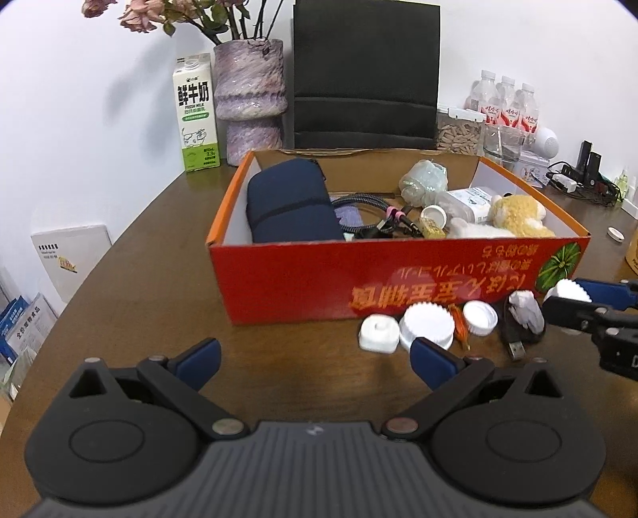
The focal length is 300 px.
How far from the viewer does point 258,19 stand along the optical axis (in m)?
0.36

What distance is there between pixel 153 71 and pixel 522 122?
2.792ft

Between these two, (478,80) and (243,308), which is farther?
(478,80)

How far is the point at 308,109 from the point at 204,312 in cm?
39.7

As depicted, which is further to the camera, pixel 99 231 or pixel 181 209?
pixel 99 231

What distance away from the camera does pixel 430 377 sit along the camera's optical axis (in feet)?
0.38

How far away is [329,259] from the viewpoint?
179mm

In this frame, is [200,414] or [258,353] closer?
[200,414]

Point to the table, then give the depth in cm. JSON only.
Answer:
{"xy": [120, 295], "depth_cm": 24.4}

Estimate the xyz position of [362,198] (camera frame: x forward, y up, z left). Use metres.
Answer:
(0.353, 0.082, -0.056)

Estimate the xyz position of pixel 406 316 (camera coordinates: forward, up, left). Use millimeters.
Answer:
(200, -35, -63)

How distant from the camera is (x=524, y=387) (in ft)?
0.22

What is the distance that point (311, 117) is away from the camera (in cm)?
47.3

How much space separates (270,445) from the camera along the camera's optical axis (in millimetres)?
53

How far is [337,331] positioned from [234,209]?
0.407 ft

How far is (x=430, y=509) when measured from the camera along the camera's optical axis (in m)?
0.03

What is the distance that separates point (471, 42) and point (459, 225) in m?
0.55

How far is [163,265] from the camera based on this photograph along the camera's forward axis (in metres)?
0.28
